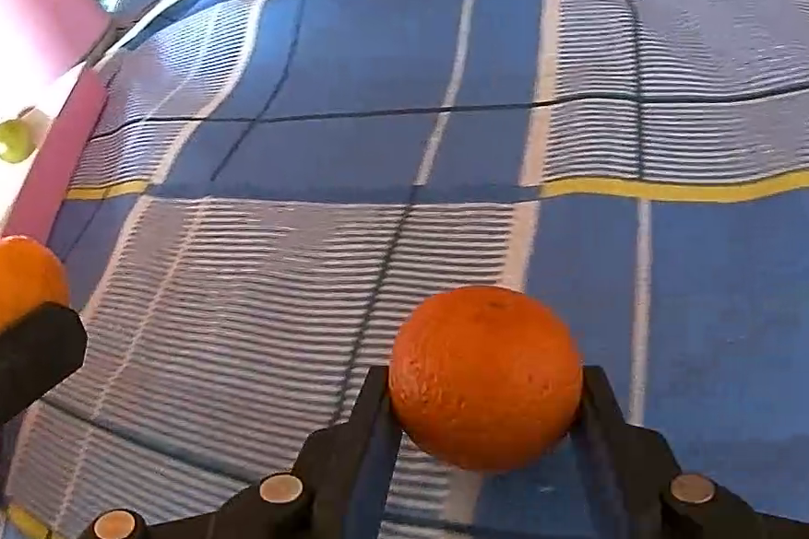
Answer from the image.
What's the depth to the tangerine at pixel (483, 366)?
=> Depth: 9.8cm.
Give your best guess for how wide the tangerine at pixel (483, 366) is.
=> My estimate is 3.6cm.
